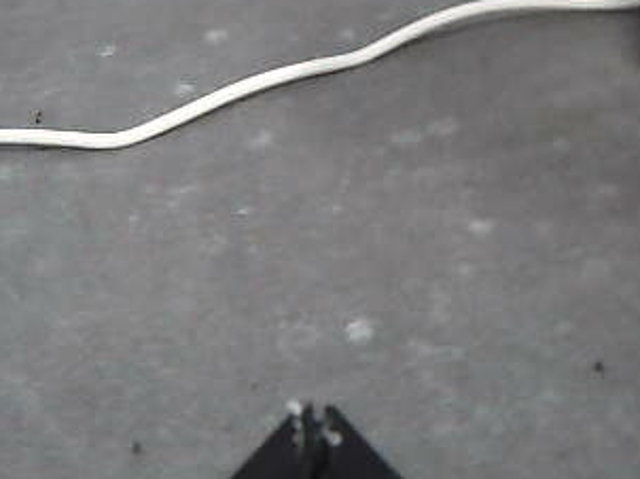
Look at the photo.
### What's the 3D distance pixel x=299, y=253 to pixel x=98, y=11? Round it.
13 inches.

### How far from the camera would you say pixel x=299, y=253 is? Round it.
15 inches.

### At what distance from the camera does pixel x=26, y=11 appear? Round it.
26 inches.

### Distance between pixel x=494, y=395 and pixel x=282, y=202 please
Round it.
6 inches.

